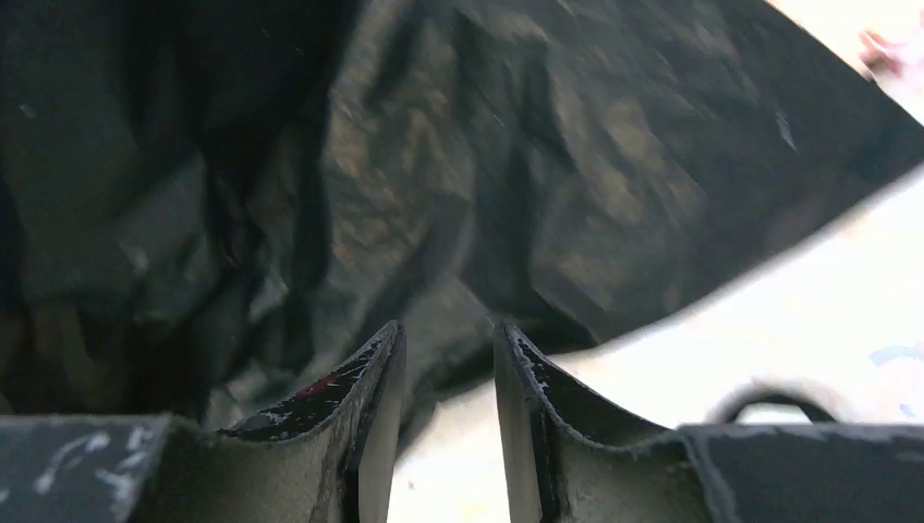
Query: The black wrapping sheet at [303, 169]: how far in front of the fingers, along the direction the hand points? Roughly is fine.
Result: around 100 mm
Query: do i go right to grab the black wrapping sheet at [303, 169]?
Result: no
